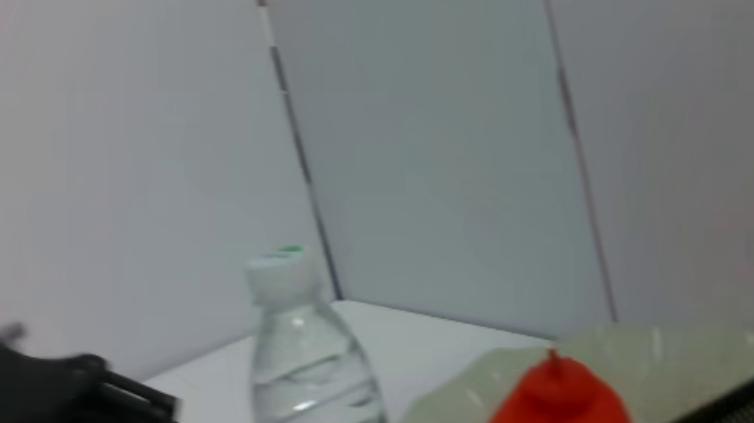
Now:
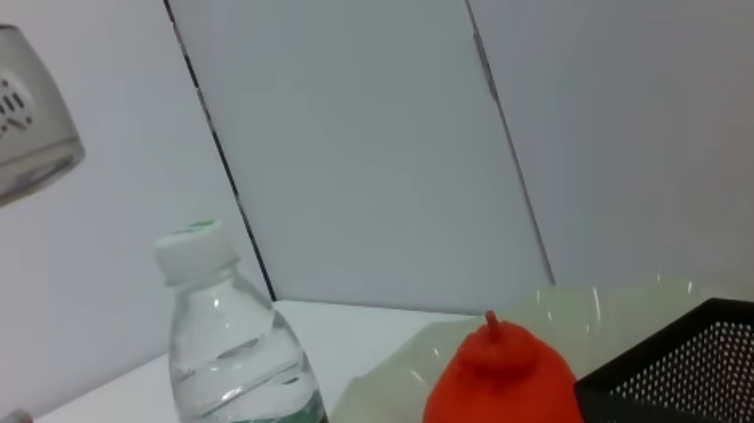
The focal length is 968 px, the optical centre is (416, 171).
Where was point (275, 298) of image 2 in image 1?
[341, 297]
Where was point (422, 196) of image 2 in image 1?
[493, 216]
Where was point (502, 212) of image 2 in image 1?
[570, 241]
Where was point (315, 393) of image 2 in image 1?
[381, 414]
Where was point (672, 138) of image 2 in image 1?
[745, 189]
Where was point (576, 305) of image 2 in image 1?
[636, 343]
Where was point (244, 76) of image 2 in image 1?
[329, 83]
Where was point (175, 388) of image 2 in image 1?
[254, 393]
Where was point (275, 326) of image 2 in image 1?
[350, 350]
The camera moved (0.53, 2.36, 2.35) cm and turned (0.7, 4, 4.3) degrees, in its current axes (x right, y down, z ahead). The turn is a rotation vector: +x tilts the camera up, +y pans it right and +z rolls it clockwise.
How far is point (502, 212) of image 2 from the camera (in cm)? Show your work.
Match in image 1: (570, 241)
Lens distortion: small
Without the rotation = (570, 241) rotated by (-0.7, -4, -4.3) degrees = (507, 243)
Shift in y = 243 - 212 = 31 px
Pixels from centre = 243 - 171 = 72 px
Depth = (focal length · move down - pixels from centre · move ahead) / shift = (968 · 2.36 - 72 · 2.35) / 31 = (2284.48 - 169.2) / 31 = 2115.28 / 31 = 68.2 cm
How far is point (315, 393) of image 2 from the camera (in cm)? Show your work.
Match in image 1: (381, 414)
Lens distortion: small
Without the rotation = (381, 414) rotated by (-0.7, -4, -4.3) degrees = (332, 432)
Shift in y = 432 - 393 = 39 px
Pixels from centre = 432 - 171 = 261 px
Depth = (focal length · move down - pixels from centre · move ahead) / shift = (968 · 2.36 - 261 · 2.35) / 39 = (2284.48 - 613.35) / 39 = 1671.13 / 39 = 42.8 cm
